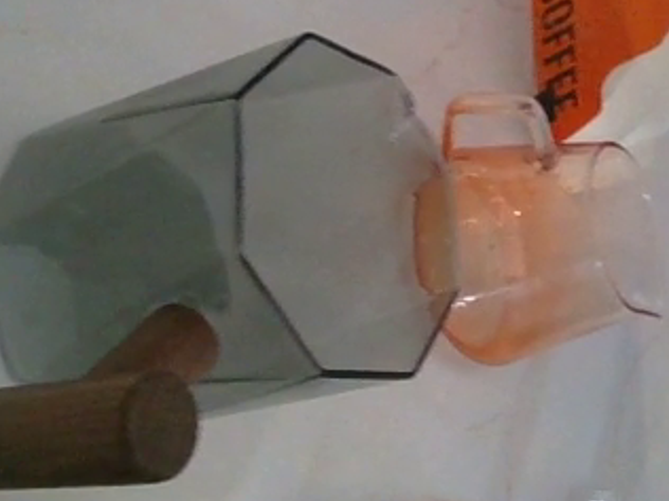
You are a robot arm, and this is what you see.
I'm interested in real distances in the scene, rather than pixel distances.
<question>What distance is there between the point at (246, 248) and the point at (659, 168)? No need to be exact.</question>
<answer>roughly 23 inches</answer>
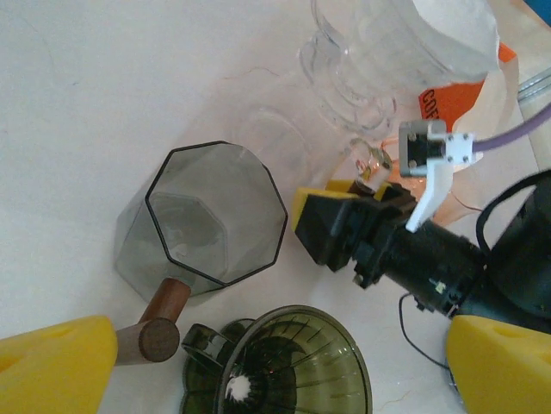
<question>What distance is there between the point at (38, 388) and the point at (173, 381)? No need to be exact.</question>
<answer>roughly 7 inches</answer>
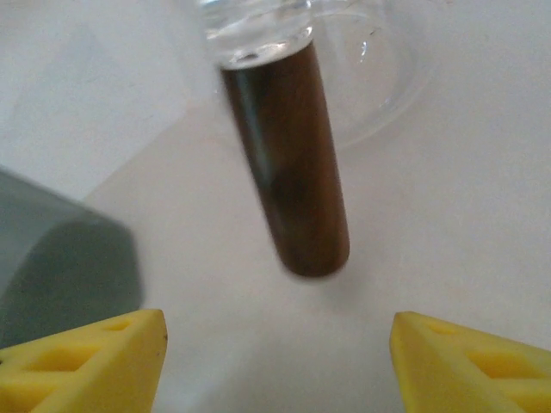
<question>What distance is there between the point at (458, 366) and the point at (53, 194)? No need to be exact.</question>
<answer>roughly 8 inches</answer>
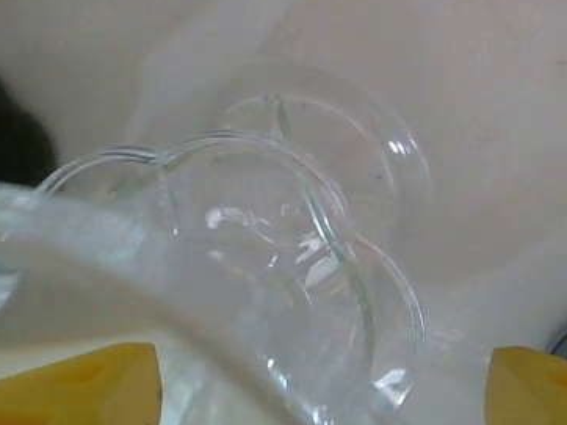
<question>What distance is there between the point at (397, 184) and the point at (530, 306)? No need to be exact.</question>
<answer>roughly 3 inches</answer>
